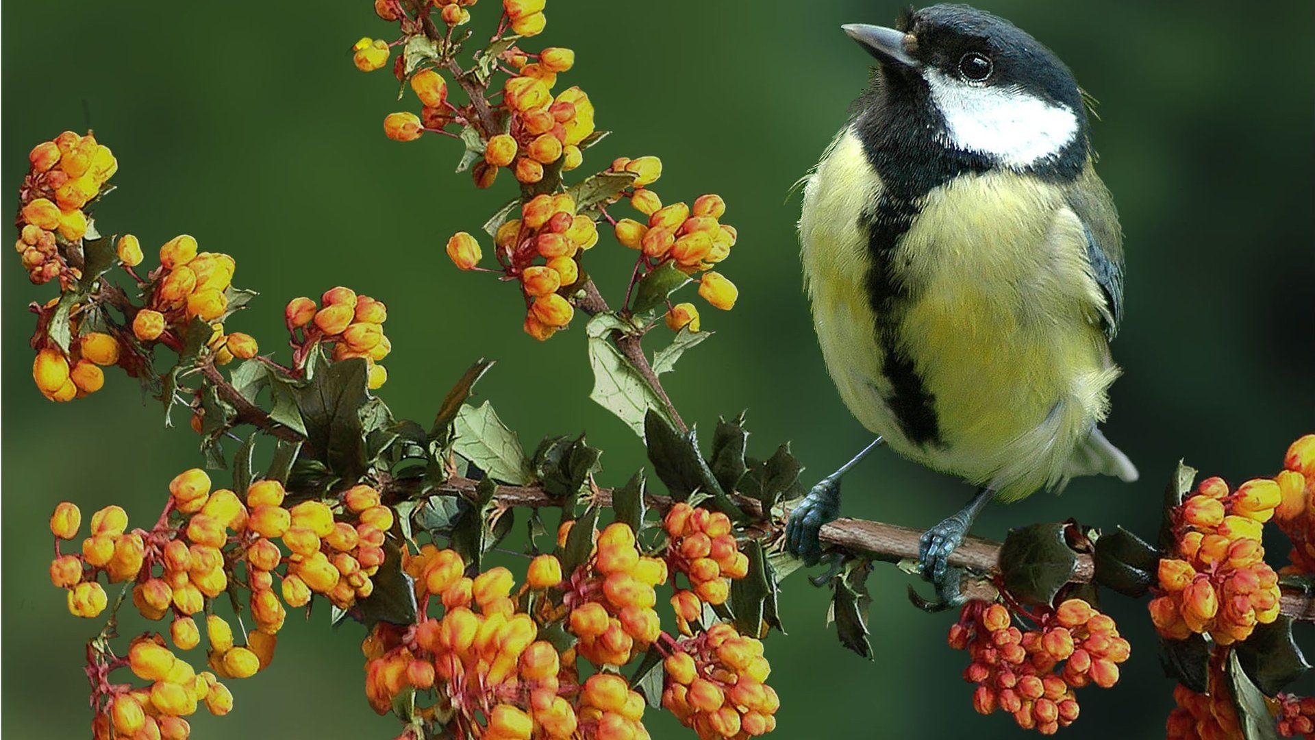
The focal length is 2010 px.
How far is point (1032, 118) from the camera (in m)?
0.404
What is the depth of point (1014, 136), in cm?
40.1
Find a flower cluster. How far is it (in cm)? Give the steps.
Pixel: (214, 569)
Opposite edges: (74, 614), (390, 508)
Size in the image = √((390 − 74)² + (614 − 508)²) = 333 px
Real size ≈ 4.8 cm
Distance = focal length × real size ÷ size in the image = 2010 × 4.8 ÷ 333 = 29.0 cm
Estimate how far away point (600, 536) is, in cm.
29.4
